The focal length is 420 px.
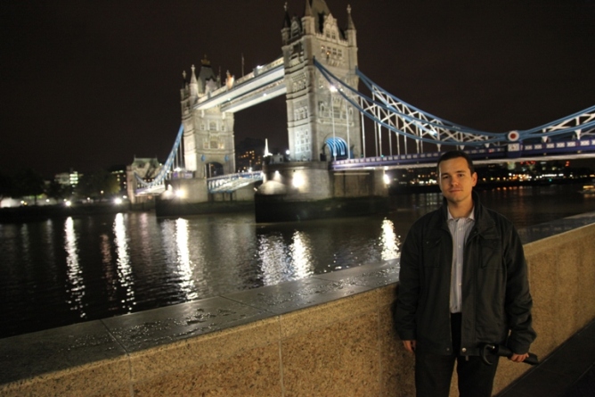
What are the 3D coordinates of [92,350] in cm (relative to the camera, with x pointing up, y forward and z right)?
(-50, 141, -68)

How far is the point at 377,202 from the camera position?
31.5 m

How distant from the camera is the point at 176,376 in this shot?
146cm

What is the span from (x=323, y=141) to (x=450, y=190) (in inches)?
1234

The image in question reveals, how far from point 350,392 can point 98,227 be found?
1309 inches

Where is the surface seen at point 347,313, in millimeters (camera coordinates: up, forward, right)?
(-526, 1940, 230)

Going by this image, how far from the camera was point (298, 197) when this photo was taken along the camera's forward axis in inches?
1118

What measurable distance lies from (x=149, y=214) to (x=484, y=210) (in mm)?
50741

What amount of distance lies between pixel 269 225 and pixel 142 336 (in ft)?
80.0

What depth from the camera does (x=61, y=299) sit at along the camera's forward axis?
10258 mm

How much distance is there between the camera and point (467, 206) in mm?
1884

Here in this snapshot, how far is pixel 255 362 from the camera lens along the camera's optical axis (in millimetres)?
1653

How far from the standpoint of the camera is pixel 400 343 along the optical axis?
213 centimetres

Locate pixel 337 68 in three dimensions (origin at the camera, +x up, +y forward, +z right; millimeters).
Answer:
(10514, 34281, 3205)

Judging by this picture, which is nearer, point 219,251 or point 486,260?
point 486,260

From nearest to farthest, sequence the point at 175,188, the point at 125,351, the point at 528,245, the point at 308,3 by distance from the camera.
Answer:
the point at 125,351 → the point at 528,245 → the point at 308,3 → the point at 175,188

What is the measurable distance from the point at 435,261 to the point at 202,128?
52021 mm

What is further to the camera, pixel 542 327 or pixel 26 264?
pixel 26 264

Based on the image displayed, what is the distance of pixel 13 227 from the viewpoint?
37.7 m

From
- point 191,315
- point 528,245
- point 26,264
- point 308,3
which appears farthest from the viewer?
point 308,3

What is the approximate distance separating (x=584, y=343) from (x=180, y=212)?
40.7 m

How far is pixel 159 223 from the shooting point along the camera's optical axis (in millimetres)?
33094

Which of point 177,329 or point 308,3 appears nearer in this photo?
point 177,329
